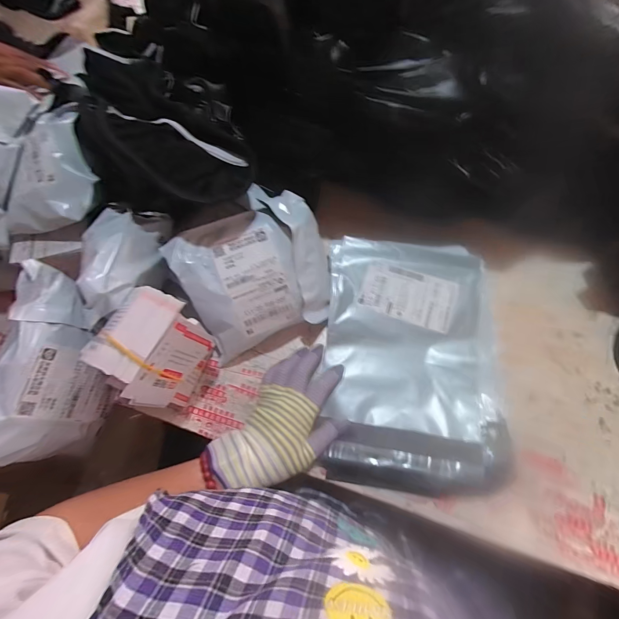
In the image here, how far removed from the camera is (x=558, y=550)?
37.7 centimetres

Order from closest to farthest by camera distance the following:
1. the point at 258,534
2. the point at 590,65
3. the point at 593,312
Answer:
1. the point at 258,534
2. the point at 590,65
3. the point at 593,312

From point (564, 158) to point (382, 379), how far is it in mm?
381

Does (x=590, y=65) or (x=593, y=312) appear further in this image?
(x=593, y=312)

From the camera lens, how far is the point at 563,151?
17.16 inches

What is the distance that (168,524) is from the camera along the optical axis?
24.9 cm

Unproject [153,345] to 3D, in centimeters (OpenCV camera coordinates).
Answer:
(-14.8, 3.4, 33.1)

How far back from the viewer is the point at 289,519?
27.9 centimetres

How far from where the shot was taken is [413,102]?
1.301 ft

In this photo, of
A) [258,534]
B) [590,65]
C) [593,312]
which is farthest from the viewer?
[593,312]

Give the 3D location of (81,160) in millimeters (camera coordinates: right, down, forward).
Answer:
(-299, -197, 451)

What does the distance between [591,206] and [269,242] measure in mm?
440

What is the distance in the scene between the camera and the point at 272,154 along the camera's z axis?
1.687 feet

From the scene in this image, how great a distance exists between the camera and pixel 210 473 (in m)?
0.361

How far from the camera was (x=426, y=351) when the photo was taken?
1.489ft

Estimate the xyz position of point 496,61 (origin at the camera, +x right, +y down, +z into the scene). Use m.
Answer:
(0.222, -0.295, 0.390)

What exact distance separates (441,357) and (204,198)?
35.6 centimetres

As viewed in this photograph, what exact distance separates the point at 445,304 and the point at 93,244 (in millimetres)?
442

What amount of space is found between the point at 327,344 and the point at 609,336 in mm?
393

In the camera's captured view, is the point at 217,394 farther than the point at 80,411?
Yes

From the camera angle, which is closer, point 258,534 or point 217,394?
point 258,534

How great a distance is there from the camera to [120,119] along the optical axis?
0.383 m

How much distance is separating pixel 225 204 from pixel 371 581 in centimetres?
41.2
